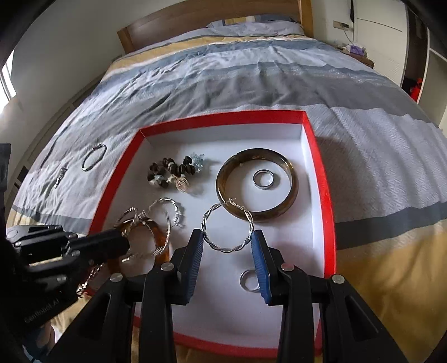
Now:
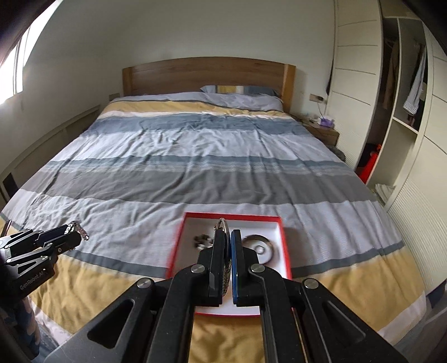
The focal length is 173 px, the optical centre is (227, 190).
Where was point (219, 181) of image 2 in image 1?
[211, 89]
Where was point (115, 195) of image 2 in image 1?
[90, 140]
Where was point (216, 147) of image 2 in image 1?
[217, 63]
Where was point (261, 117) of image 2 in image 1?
[279, 39]
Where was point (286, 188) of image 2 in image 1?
[315, 89]
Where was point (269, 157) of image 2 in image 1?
[287, 62]
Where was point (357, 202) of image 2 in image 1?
[419, 121]
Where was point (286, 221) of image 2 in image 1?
[320, 127]
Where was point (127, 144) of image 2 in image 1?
[119, 90]
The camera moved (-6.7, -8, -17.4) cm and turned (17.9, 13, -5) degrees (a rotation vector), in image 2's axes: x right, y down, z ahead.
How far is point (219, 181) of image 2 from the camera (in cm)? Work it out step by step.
Match in image 1: (211, 89)
Lens distortion: too large to triangulate
Depth by eye ≈ 50.7 cm
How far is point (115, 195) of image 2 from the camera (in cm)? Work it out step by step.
Match in image 1: (90, 140)
Lens distortion: too large to triangulate
Depth by eye ≈ 43.3 cm
